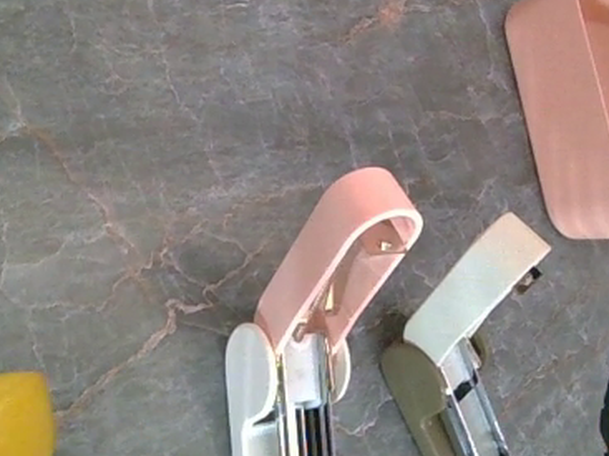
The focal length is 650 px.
How much distance separates the camera from the stapler at (299, 378)?

roughly 7.3 inches

How far away does the tray at (591, 113) sit from the point where this was shot?

roughly 10.5 inches

The surface at (496, 62) — depth?

roughly 11.7 inches

What's the as-the-crow-flies distance from the stapler at (299, 378) to the surface at (88, 151)?

roughly 3.4 inches

What's the range from the camera to the surface at (389, 339)?

roughly 9.2 inches

What's the depth of the surface at (88, 151) in this frame?

roughly 7.2 inches

Please compute the straight-line distance between the surface at (389, 339) and the tray at (591, 113).

roughly 5.1 inches

Could you check which is nearer to the camera, the surface at (447, 237) or the surface at (171, 262)?

the surface at (171, 262)

